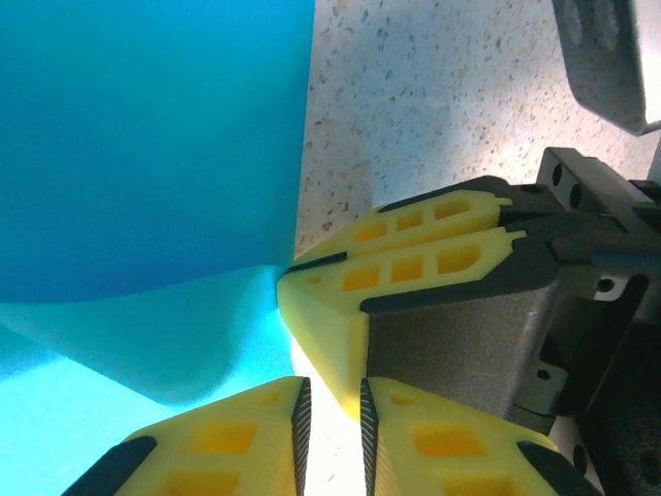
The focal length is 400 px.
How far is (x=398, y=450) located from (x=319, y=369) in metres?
0.050

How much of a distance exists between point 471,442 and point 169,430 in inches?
1.94

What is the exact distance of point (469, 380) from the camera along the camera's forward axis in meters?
0.087

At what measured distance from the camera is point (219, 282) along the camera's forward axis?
0.374ft

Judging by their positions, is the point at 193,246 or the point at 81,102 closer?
the point at 81,102

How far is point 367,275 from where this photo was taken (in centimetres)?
10.4

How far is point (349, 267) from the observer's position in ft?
0.345

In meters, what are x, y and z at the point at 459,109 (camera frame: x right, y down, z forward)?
(0.053, -0.057, 0.165)

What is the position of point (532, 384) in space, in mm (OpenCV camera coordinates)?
(48, 32, 94)

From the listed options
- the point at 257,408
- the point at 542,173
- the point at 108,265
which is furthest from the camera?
the point at 542,173

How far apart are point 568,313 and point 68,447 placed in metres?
0.127

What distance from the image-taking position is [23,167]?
0.258ft

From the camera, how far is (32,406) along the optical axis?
9.3 centimetres

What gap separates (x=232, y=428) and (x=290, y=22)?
0.098m

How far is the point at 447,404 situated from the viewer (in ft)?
0.244

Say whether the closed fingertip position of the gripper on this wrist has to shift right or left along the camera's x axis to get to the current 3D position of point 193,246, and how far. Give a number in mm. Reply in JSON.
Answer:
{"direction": "left", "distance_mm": 38}

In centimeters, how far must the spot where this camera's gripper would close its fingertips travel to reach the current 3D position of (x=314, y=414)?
8.3

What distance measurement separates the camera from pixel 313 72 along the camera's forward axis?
0.377 feet

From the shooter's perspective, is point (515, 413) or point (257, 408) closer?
point (257, 408)

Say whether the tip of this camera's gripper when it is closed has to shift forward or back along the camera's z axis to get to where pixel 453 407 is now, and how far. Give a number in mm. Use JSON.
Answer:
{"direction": "back", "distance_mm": 20}

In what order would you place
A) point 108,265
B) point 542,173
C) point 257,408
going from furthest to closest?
point 542,173 → point 108,265 → point 257,408

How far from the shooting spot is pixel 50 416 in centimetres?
9.7

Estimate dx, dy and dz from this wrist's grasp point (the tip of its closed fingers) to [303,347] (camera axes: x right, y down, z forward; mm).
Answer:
(-9, -6, 20)

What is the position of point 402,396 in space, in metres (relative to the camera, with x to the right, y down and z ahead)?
(0.014, 0.029, 0.078)

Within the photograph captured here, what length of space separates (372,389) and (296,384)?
1.6 cm

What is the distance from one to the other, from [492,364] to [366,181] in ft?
0.260
